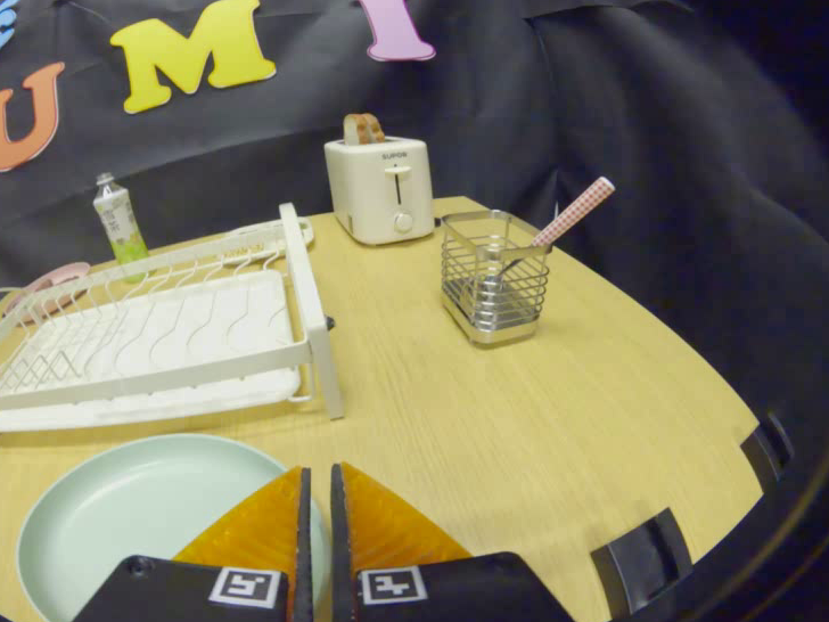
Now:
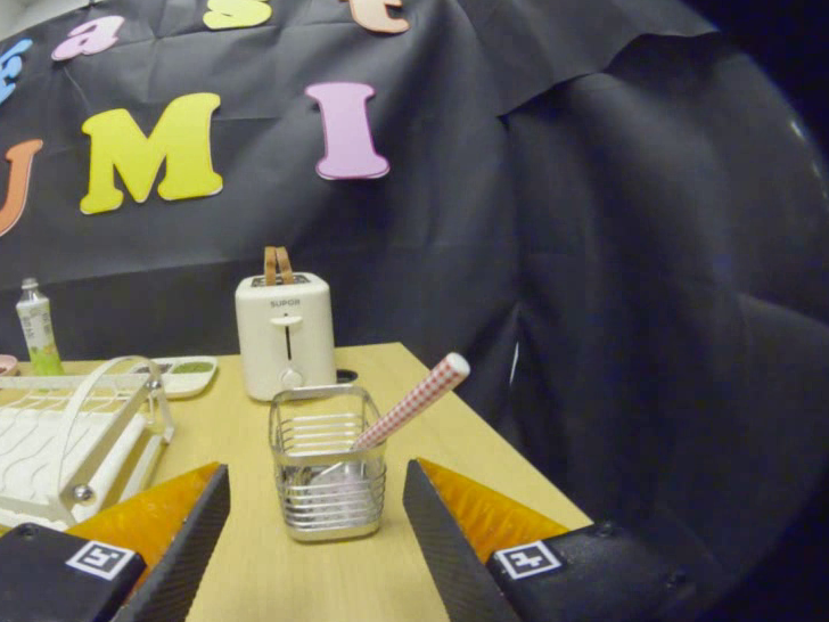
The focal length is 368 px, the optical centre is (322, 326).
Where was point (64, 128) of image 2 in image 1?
[86, 47]
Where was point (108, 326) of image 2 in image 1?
[171, 213]
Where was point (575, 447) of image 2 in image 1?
hidden
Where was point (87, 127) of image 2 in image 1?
[115, 39]
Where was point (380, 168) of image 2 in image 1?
[428, 52]
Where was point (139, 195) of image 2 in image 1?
[189, 87]
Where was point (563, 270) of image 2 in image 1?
[596, 148]
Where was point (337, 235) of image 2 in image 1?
[391, 107]
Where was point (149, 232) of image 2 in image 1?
[204, 119]
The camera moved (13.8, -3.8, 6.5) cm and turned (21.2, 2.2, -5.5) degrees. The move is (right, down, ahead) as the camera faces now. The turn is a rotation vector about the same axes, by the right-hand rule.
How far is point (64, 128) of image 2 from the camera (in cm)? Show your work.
Same point in image 1: (86, 47)
Lens distortion: too large to triangulate
Depth by eye ≈ 60.9 cm
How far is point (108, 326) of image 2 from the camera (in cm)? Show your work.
Same point in image 1: (171, 213)
Lens distortion: too large to triangulate
Depth by eye ≈ 73.8 cm
